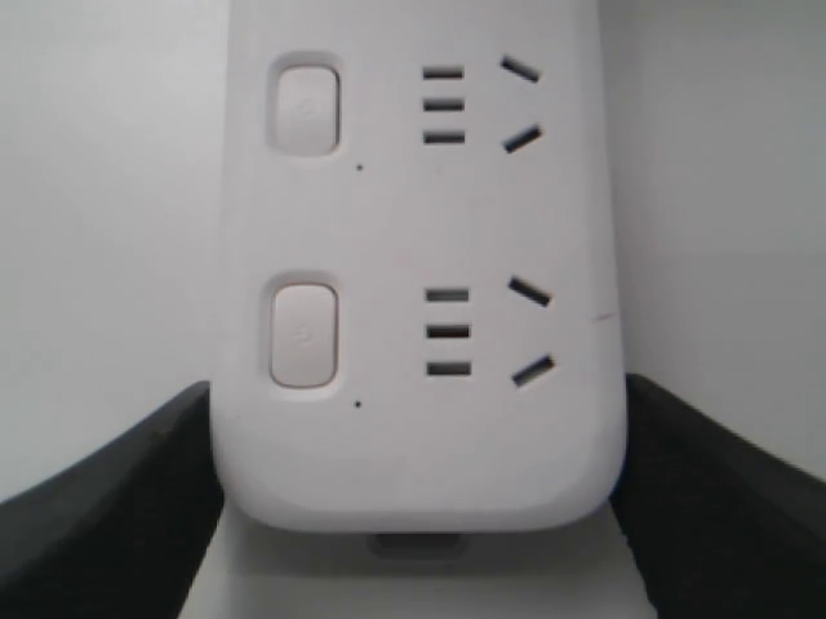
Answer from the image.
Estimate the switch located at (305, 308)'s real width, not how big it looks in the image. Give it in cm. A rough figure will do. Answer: roughly 1 centimetre
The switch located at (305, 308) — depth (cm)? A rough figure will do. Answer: roughly 11 centimetres
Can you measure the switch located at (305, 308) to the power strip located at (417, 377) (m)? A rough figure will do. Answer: roughly 0.02 metres
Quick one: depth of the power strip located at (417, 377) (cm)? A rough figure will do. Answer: roughly 11 centimetres
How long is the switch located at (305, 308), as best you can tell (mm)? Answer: roughly 18 millimetres
